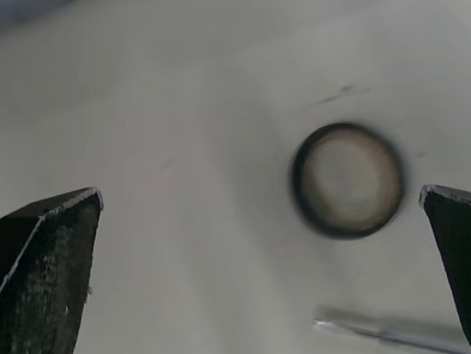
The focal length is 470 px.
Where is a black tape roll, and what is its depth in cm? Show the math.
Pixel: (327, 219)
Endpoints: (347, 123), (347, 238)
Apparent size = 238 - 123 = 115 px
Actual size ≈ 4.5 cm
Distance from the camera = focal length * actual size / apparent size = 470 * 4.5 / 115 = 18.4 cm
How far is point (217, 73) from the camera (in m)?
0.181
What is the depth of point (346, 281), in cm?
17.2
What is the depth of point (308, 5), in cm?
18.8
